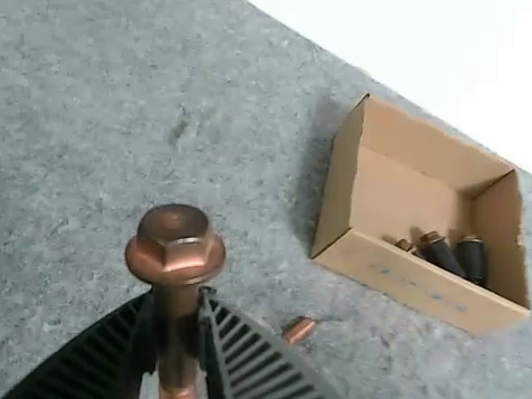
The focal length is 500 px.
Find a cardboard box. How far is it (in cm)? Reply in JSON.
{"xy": [406, 179], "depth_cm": 44.0}
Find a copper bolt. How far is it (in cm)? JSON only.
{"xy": [174, 252], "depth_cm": 10.7}
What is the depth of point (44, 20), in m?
0.411
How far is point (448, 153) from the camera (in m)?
0.442
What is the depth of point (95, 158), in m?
0.362
